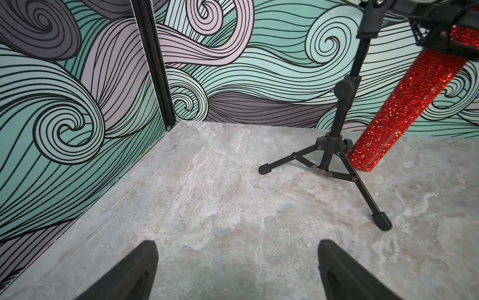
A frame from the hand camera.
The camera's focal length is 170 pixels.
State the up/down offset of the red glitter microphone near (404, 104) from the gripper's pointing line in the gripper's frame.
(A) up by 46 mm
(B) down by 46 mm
(A) up by 46 mm
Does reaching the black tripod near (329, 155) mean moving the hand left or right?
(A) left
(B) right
(B) right
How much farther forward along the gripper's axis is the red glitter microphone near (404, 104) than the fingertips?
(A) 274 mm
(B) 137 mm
(B) 137 mm
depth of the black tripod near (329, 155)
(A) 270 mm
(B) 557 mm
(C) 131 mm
(A) 270 mm
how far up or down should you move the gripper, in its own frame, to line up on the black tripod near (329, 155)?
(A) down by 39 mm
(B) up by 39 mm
(A) down by 39 mm
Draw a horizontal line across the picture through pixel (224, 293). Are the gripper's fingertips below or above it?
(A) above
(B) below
(A) above
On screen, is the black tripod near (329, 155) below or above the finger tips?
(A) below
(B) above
(B) above
